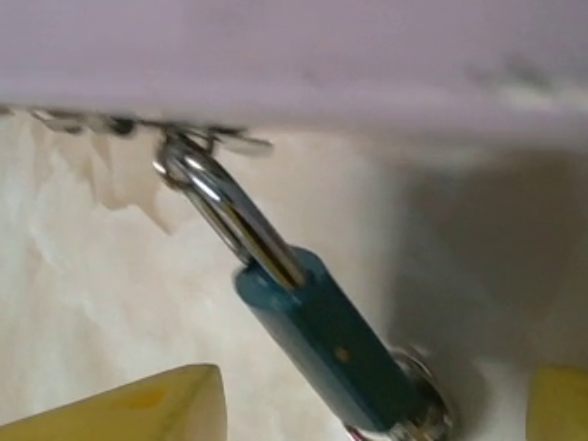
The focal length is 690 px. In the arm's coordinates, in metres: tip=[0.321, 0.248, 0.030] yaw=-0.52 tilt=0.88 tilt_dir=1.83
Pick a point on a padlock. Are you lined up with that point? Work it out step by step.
Padlock: pixel (323, 334)
Spot straight below the gripper: (379, 398)
Error right in the image: about -0.002 m
Error up in the image: about 0.009 m
Image right, in the arm's axes = (cos(yaw), sin(yaw)) = (cos(-0.52), sin(-0.52)) = (0.868, -0.497)
Image up, in the arm's axes = (-sin(yaw), cos(yaw)) = (0.497, 0.868)
Move = error right * image right + error up * image up = -0.002 * (0.868, -0.497) + 0.009 * (0.497, 0.868) = (0.003, 0.009) m
New position = tip + move = (0.321, 0.248) + (0.003, 0.009) = (0.324, 0.257) m
Length of the move = sqrt(0.003^2 + 0.009^2) = 0.009 m
Lined up (within 0.02 m)? 0.009 < 0.02, so yes
